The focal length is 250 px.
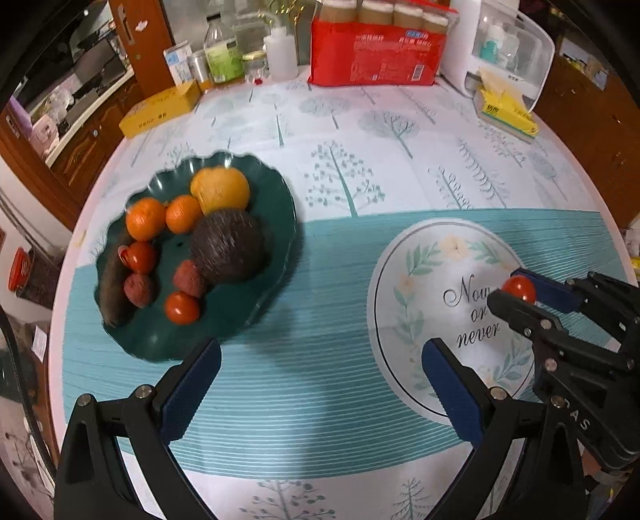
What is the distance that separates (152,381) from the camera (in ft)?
0.57

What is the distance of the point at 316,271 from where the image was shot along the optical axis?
0.702ft

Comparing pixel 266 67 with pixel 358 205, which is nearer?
pixel 358 205

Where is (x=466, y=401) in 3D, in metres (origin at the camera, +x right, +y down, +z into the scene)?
(0.052, 0.045, 0.066)

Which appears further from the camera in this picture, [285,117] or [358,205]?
[285,117]

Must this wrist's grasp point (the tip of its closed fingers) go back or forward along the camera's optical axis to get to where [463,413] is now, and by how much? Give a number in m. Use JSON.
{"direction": "back", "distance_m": 0.065}

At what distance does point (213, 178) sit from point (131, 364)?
20.0 centimetres

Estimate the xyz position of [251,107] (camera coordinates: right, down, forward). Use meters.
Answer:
(-0.117, -0.286, 0.350)

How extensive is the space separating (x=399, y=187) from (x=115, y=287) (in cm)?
31.6

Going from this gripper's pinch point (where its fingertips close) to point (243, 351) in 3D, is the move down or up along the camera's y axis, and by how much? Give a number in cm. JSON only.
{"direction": "down", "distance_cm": 3.1}

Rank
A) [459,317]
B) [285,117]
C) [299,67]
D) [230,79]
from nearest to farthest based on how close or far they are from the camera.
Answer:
[459,317], [285,117], [230,79], [299,67]

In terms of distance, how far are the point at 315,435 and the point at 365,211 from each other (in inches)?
8.23

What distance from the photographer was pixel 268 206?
229 mm

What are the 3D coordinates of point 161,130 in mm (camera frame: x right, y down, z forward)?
(-315, -282, 357)

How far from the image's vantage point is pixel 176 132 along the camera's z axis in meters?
0.34

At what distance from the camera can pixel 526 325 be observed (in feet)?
0.32

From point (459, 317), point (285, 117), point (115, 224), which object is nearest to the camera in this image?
point (459, 317)

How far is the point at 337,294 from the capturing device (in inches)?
8.07

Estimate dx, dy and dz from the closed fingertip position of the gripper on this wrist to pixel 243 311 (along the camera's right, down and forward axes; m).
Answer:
(-0.057, -0.005, 0.050)

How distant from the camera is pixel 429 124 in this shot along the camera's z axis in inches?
12.36

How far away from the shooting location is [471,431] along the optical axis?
58 millimetres

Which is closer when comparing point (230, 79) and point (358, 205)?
point (358, 205)

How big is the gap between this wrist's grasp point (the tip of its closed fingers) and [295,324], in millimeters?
68

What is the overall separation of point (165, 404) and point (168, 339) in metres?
0.14

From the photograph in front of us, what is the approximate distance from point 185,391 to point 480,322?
22.7 cm

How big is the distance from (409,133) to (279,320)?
1.012 feet

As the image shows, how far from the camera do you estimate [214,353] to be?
0.334ft
